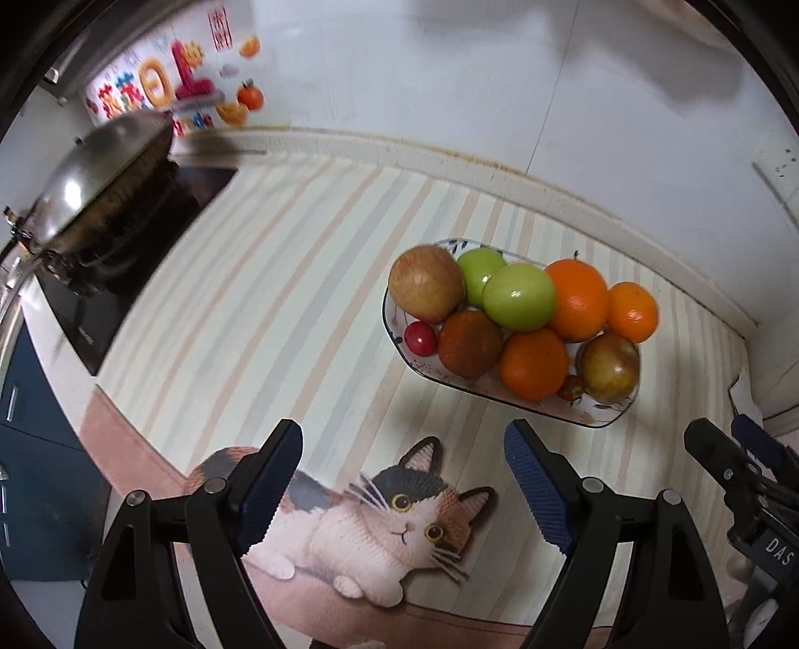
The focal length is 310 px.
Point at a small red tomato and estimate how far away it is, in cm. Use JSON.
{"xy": [421, 338], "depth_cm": 24.7}
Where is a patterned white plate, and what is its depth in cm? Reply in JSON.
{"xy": [594, 417], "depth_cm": 23.7}
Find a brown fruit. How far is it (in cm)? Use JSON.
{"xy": [469, 342], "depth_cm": 22.7}
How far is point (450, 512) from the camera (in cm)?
22.5
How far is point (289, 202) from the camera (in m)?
0.366
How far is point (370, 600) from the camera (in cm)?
18.8
